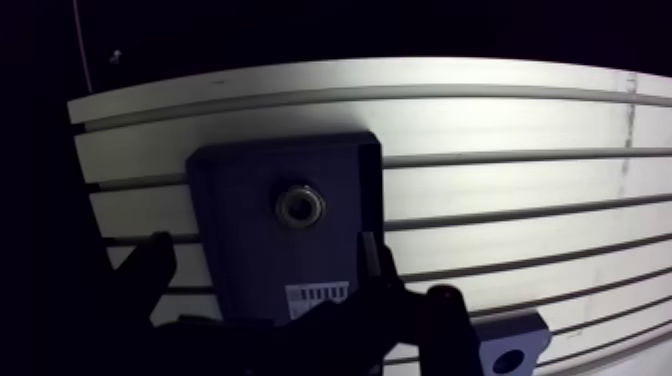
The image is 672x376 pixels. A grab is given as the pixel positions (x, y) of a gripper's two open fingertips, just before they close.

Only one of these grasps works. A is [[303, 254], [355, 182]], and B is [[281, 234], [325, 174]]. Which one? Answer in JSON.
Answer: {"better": "B", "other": "slips"}

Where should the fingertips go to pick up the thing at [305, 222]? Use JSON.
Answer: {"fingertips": [[261, 178], [337, 226]]}

